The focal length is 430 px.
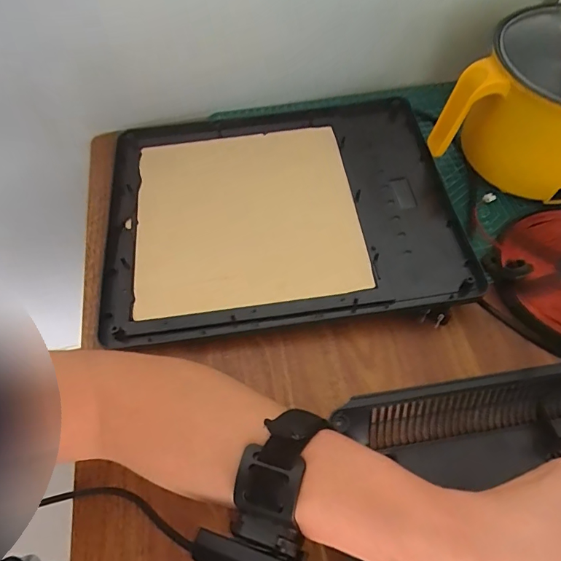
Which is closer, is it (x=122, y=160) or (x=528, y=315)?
(x=528, y=315)

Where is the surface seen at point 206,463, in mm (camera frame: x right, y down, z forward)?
(-43, 107, 251)

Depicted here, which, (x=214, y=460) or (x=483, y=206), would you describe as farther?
(x=483, y=206)

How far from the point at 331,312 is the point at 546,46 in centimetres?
43.8

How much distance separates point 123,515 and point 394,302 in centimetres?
27.6

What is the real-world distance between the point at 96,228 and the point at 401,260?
0.316m

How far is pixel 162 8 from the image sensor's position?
1.067ft

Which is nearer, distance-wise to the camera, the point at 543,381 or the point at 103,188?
the point at 543,381

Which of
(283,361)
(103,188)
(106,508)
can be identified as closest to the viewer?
(106,508)

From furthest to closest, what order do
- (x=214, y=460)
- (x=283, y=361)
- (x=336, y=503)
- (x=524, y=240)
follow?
(x=524, y=240), (x=283, y=361), (x=214, y=460), (x=336, y=503)

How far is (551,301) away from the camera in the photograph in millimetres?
401

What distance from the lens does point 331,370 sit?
14.81 inches

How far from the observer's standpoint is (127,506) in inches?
12.61

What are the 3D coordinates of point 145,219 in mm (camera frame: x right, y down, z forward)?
(-148, -67, 470)

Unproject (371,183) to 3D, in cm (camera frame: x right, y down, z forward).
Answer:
(9.7, -10.4, 45.7)

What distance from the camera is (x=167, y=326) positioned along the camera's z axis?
0.384 meters

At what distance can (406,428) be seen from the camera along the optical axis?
329 millimetres

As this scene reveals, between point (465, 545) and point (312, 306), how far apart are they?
0.225m

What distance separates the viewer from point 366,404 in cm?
31.1

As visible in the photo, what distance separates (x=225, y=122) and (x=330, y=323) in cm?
29.2

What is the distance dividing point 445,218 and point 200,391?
0.996 ft

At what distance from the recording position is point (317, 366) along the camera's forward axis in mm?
380

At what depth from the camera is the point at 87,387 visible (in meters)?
0.271
